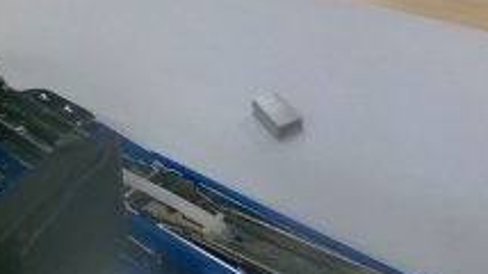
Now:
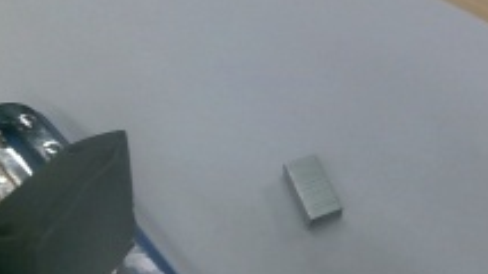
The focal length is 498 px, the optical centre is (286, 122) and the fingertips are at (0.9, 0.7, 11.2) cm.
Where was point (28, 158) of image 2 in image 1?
[54, 115]
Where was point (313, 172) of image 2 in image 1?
[276, 102]
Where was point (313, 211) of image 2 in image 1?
[279, 121]
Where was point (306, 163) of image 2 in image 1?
[270, 97]
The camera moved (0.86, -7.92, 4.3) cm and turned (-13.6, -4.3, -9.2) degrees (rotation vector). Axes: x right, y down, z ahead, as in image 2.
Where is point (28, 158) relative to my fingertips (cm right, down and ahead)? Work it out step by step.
In image 1: (54, 115)
Lens distortion: small
Without the rotation = (54, 115) rotated by (13.6, 4.3, 9.2) degrees = (103, -38)
Disparity in y = -38 - 158 = -196 px
Pixels from centre = -38 - 122 = -160 px
Depth = (focal length * move down - pixels from centre * move ahead) / disparity = (498 * (-7.92) - (-160) * 4.3) / (-196) = (-3944.16 - (-688)) / (-196) = -3256.16 / (-196) = 16.6 cm
Right of the camera = (x - centre x) * depth / focal length = (28 - 286) * 16.6 / 498 = -8.6 cm
Down from the camera = (y - centre y) * depth / focal length = (158 - 122) * 16.6 / 498 = 1.2 cm
From the fingertips = (right, down, depth) - fingertips = (-8.6, 1.2, 16.6) - (0.9, 0.7, 11.2) = (-9.5, 0.5, 5.4) cm
Between the fingers? no
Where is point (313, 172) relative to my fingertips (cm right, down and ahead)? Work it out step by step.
In image 1: (276, 102)
Lens distortion: small
Without the rotation = (276, 102) rotated by (13.6, 4.3, 9.2) degrees = (327, -18)
Disparity in y = -18 - 172 = -190 px
Pixels from centre = -18 - 122 = -140 px
Depth = (focal length * move down - pixels from centre * move ahead) / disparity = (498 * (-7.92) - (-140) * 4.3) / (-190) = (-3944.16 - (-602)) / (-190) = -3342.16 / (-190) = 17.6 cm
Right of the camera = (x - centre x) * depth / focal length = (313 - 286) * 17.6 / 498 = 1.0 cm
Down from the camera = (y - centre y) * depth / focal length = (172 - 122) * 17.6 / 498 = 1.8 cm
From the fingertips = (right, down, depth) - fingertips = (1.0, 1.8, 17.6) - (0.9, 0.7, 11.2) = (0.1, 1.1, 6.4) cm
Between the fingers? no
